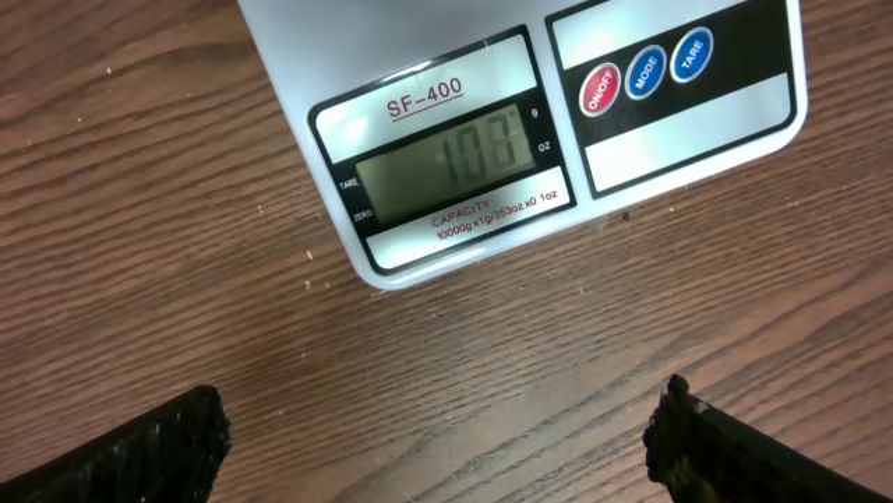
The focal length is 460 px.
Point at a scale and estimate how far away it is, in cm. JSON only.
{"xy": [417, 56], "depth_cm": 12.9}
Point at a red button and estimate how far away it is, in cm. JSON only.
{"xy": [602, 91], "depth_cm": 13.5}
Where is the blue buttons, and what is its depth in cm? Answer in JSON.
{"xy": [645, 70], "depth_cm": 13.4}
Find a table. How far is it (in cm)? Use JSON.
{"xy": [169, 280], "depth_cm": 16.0}
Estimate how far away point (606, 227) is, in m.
0.16
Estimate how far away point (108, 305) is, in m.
0.16
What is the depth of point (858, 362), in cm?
17.5
